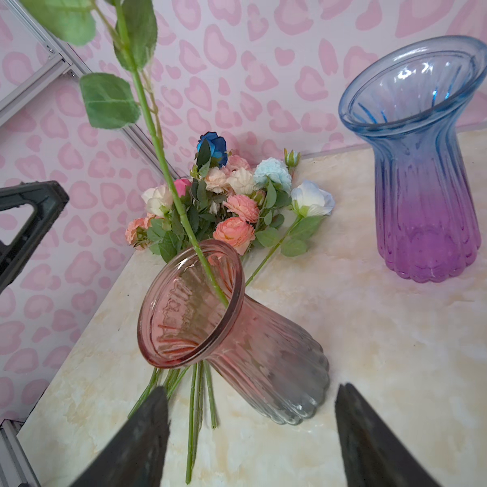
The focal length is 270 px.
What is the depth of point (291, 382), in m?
0.269
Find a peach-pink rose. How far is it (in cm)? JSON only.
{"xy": [235, 232], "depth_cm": 46.6}
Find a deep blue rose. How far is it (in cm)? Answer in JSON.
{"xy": [216, 141], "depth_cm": 55.9}
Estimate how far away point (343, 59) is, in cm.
45.2
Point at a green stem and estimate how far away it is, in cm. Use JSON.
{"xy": [300, 217], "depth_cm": 46.7}
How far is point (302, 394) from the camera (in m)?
0.281
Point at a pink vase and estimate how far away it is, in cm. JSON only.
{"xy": [265, 354], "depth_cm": 24.3}
